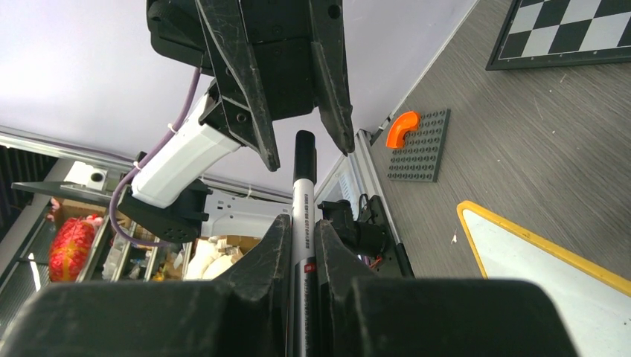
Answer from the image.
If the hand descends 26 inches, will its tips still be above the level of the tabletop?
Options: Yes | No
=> No
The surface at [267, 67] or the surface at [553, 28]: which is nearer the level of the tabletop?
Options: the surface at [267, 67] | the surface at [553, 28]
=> the surface at [553, 28]
